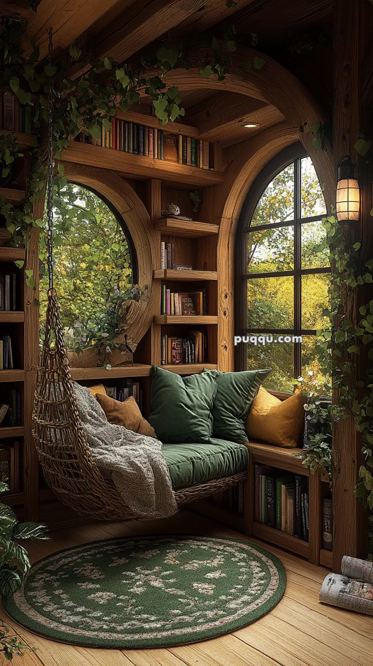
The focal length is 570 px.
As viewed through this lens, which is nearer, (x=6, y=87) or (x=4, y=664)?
(x=4, y=664)

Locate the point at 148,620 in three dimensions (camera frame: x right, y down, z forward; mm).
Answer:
(-164, 1251, 2467)

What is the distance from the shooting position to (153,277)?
13.6 ft

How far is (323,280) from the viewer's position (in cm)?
364

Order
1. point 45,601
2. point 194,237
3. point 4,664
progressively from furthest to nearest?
1. point 194,237
2. point 45,601
3. point 4,664

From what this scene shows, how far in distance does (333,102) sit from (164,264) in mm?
1723

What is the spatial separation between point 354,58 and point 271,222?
150 cm

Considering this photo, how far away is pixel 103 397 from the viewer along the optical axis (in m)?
3.51

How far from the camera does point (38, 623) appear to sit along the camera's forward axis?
95.8 inches

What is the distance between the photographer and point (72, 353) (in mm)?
3814

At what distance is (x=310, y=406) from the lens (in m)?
3.25

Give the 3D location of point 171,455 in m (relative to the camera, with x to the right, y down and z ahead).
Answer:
(-0.09, 0.71, 3.29)

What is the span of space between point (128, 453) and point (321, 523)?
1.14 metres

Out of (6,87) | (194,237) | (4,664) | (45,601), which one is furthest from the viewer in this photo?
(194,237)

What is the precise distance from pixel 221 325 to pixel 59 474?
181 cm

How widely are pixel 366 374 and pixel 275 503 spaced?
3.72ft

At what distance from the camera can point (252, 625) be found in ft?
8.06

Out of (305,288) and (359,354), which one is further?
(305,288)

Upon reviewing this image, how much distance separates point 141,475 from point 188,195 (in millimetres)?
2435

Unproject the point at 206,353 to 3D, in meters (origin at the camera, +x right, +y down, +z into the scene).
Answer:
(0.16, 0.16, 4.44)

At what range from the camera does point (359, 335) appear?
2648 millimetres

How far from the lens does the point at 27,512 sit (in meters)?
3.46

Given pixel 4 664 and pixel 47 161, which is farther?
pixel 47 161
